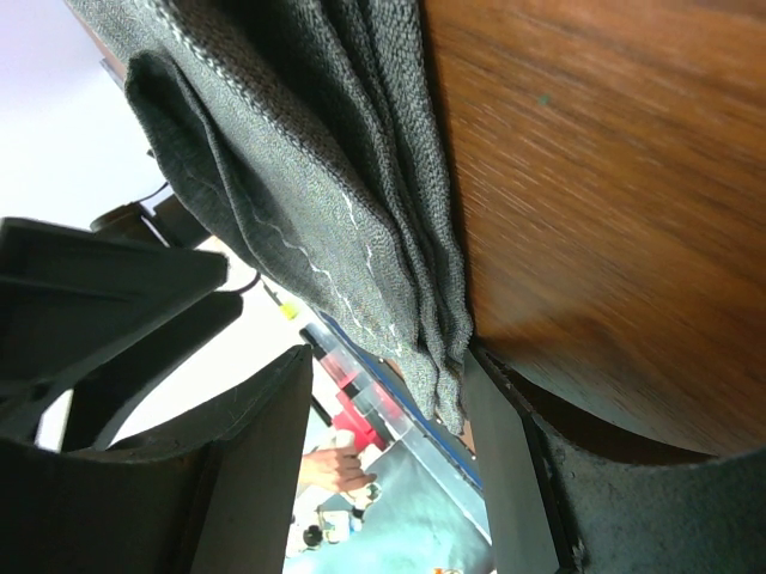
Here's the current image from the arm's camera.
Please find the distance between the cloth located at <283, 110> and the gripper's fingertips. (Unit: cm)
=> 8.3
